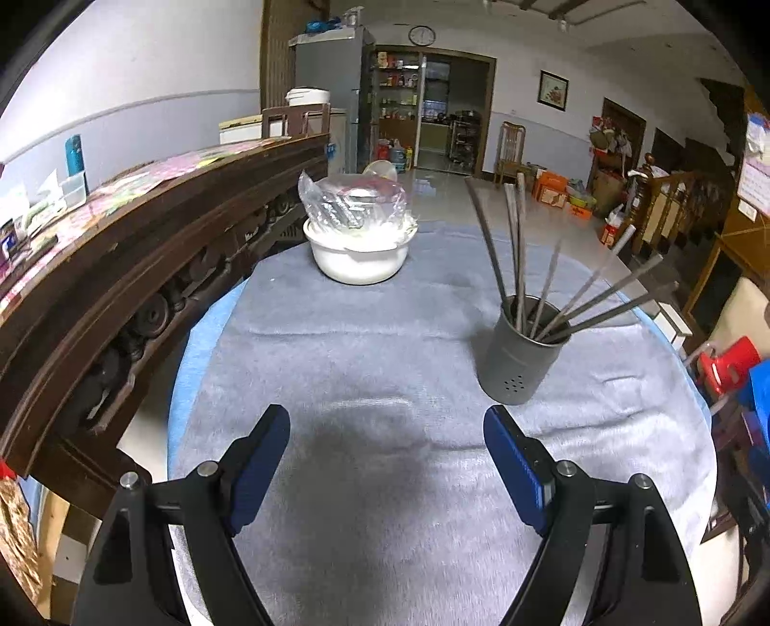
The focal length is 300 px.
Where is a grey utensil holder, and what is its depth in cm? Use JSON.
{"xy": [514, 366], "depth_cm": 27.8}
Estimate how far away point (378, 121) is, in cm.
341.5
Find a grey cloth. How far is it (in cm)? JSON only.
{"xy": [389, 518], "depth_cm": 22.0}
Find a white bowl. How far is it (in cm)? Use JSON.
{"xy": [346, 266], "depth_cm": 43.2}
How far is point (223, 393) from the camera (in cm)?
29.9
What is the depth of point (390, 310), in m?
0.43
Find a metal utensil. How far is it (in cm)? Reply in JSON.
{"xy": [557, 335], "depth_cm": 27.0}
